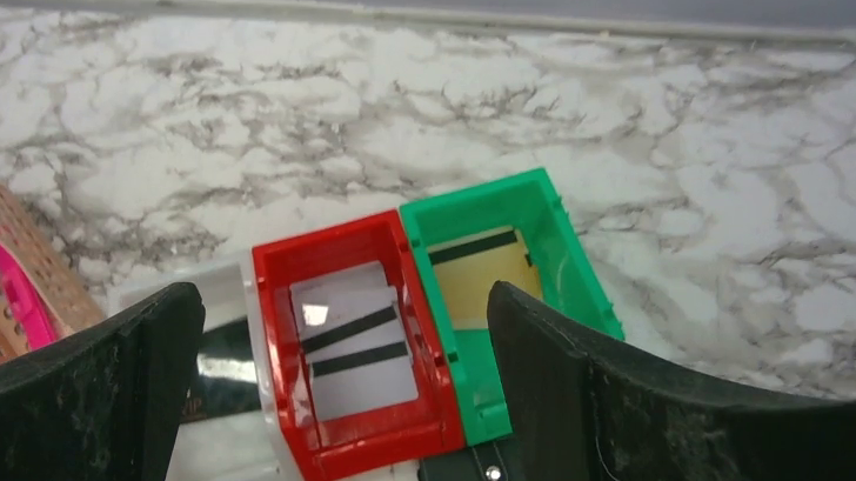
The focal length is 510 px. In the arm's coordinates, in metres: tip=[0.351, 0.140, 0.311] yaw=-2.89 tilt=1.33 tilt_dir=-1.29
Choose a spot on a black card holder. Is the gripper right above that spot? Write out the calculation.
Black card holder: at (473, 476)
Where the gripper would land: (402, 411)
Offset right in the image ≈ 0.050 m
Offset up in the image ≈ -0.049 m
Image right, in the arm's axes = (cos(yaw), sin(yaw)) = (cos(-2.89), sin(-2.89)) = (-0.969, -0.249)
Image up, in the arm's axes = (-sin(yaw), cos(yaw)) = (0.249, -0.969)
Move = offset right · image right + offset up · image up = 0.050 · (-0.969, -0.249) + (-0.049) · (0.249, -0.969) = (-0.061, 0.035) m
Target = tip + move = (0.351, 0.140) + (-0.061, 0.035) = (0.290, 0.175) m
Distance to move = √((-0.061)² + 0.035²) = 0.070 m
Lined up (within 0.02 m)? 0.070 ≥ 0.02, so no
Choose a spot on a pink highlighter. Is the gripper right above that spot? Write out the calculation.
Pink highlighter: at (19, 292)
Where the gripper would land: (402, 411)
Offset right in the image ≈ -0.349 m
Offset up in the image ≈ 0.107 m
Image right, in the arm's axes = (cos(yaw), sin(yaw)) = (cos(-2.89), sin(-2.89)) = (-0.969, -0.249)
Image up, in the arm's axes = (-sin(yaw), cos(yaw)) = (0.249, -0.969)
Move = offset right · image right + offset up · image up = -0.349 · (-0.969, -0.249) + 0.107 · (0.249, -0.969) = (0.365, -0.017) m
Target = tip + move = (0.351, 0.140) + (0.365, -0.017) = (0.716, 0.123) m
Distance to move = √(0.365² + (-0.017)²) = 0.365 m
Lined up (within 0.02 m)? 0.365 ≥ 0.02, so no
